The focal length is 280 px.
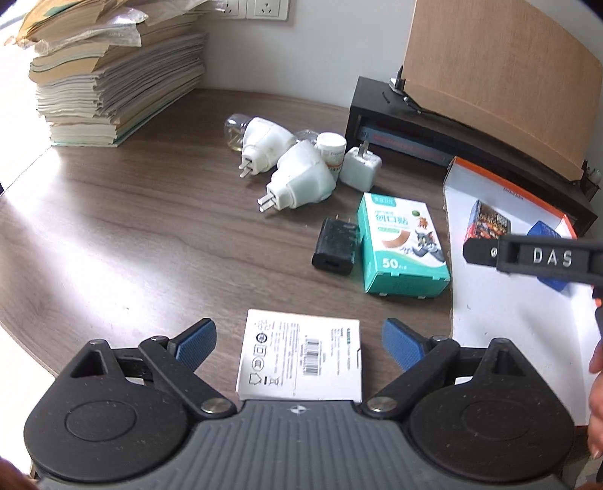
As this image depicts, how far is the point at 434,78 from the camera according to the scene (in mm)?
312

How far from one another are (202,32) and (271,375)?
62.3 cm

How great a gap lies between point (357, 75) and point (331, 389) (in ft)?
1.741

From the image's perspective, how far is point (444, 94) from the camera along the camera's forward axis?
0.312 m

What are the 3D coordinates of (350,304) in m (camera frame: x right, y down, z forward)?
(0.041, 0.038, 0.223)

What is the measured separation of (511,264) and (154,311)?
0.791 ft

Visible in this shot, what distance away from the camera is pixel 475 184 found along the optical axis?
0.332 m

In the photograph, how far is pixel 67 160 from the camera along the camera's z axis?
1.069 feet

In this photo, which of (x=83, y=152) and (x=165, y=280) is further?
(x=83, y=152)

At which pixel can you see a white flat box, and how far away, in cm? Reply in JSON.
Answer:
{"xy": [300, 356], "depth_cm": 16.6}

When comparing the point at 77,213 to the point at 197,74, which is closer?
the point at 77,213

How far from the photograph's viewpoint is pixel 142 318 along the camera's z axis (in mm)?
193

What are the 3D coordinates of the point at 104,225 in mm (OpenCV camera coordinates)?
(-210, -33, 248)

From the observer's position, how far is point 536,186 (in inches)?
12.46

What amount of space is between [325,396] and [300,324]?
0.165ft

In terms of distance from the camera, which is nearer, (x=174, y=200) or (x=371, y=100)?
(x=174, y=200)

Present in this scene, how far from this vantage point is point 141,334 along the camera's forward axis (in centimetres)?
18.5

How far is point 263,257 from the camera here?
24.5 cm
